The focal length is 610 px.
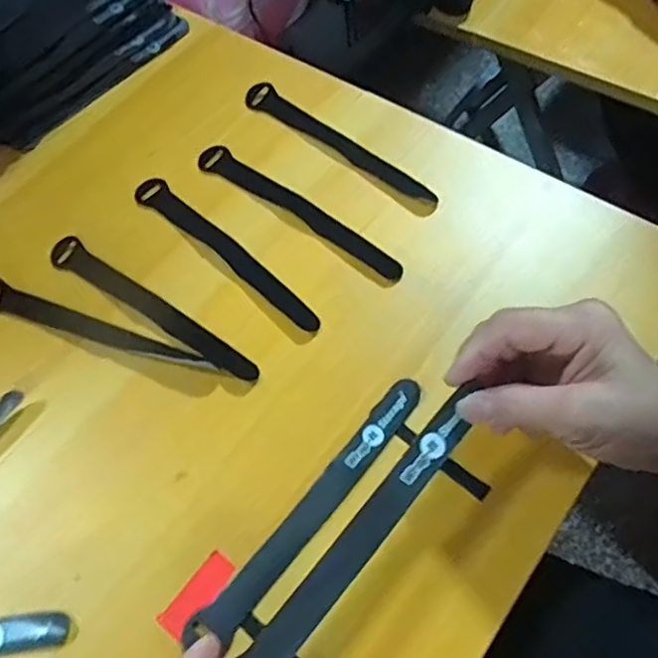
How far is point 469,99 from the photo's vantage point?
1.232 metres

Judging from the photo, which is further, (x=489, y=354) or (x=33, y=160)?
(x=33, y=160)

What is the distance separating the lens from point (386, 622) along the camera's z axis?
33.5 cm

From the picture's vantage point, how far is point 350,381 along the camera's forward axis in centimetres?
40.7

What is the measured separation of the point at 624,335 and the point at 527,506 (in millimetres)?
111

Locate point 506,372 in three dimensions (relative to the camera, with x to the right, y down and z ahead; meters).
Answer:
(0.096, 0.023, 0.334)

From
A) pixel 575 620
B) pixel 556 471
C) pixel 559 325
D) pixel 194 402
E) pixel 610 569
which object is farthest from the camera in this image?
pixel 610 569

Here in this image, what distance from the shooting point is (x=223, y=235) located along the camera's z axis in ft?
1.534

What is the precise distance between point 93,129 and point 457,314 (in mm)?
350

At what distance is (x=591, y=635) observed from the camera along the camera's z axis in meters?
0.468

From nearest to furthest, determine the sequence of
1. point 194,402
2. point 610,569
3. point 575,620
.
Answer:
point 194,402, point 575,620, point 610,569

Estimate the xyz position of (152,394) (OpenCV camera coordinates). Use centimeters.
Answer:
(-11.7, 4.3, 40.8)

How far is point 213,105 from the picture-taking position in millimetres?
535

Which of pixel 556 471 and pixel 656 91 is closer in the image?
pixel 556 471

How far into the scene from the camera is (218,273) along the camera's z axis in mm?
449

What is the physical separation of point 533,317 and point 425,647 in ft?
0.603

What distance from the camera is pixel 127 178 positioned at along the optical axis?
50.0 centimetres

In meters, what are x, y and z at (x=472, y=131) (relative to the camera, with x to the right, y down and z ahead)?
(0.295, -0.405, 1.261)

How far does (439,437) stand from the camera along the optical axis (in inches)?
12.70

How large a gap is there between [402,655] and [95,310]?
30.3 cm

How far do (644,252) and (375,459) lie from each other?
0.781 feet

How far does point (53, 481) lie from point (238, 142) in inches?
11.58

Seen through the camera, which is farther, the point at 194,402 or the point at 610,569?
the point at 610,569
